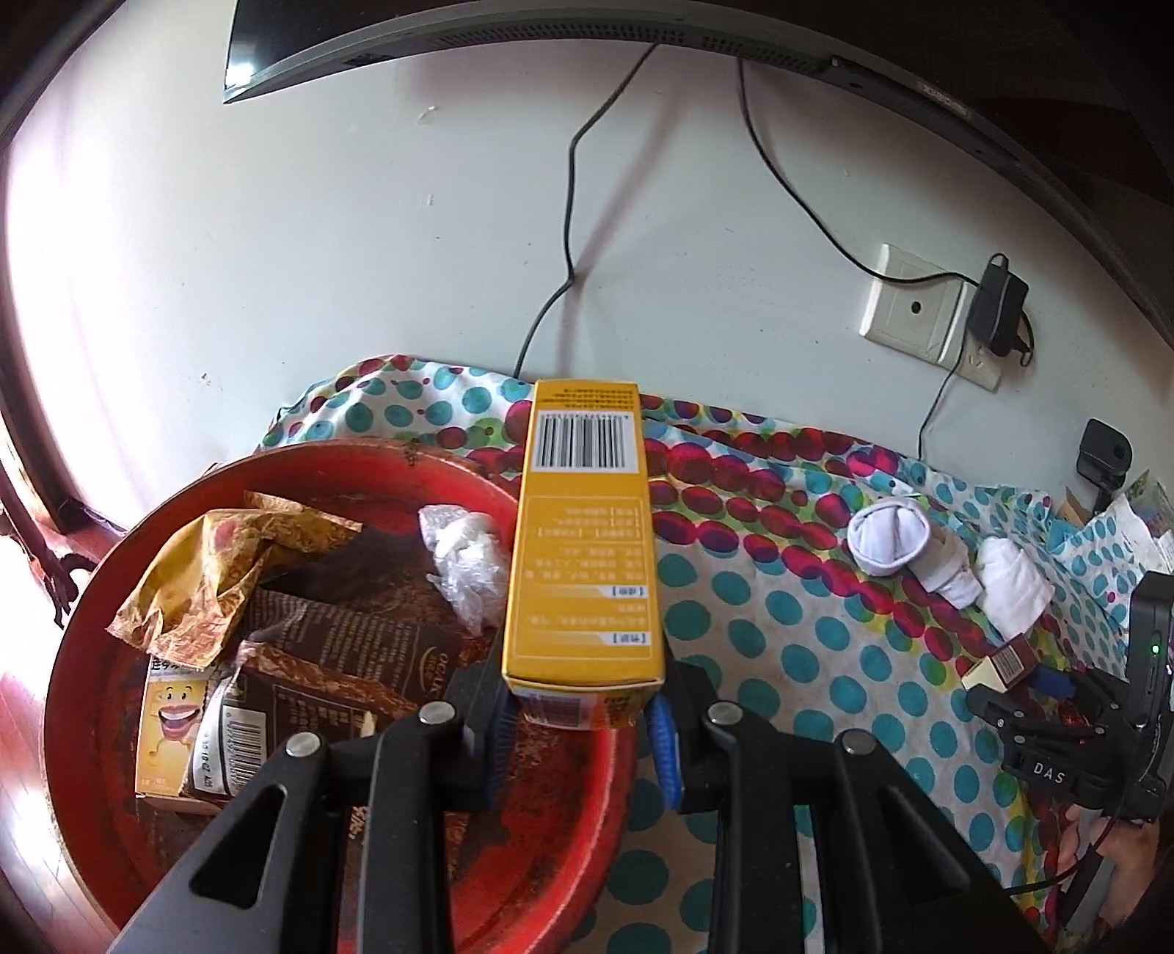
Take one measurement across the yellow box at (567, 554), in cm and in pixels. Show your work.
True size ≈ 2.9 cm
Edge pixels: (513, 554), (654, 554)
Size in the image = 654 - 513 = 141 px
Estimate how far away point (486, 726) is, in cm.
7.4
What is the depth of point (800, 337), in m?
0.318
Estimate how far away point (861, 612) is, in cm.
24.0
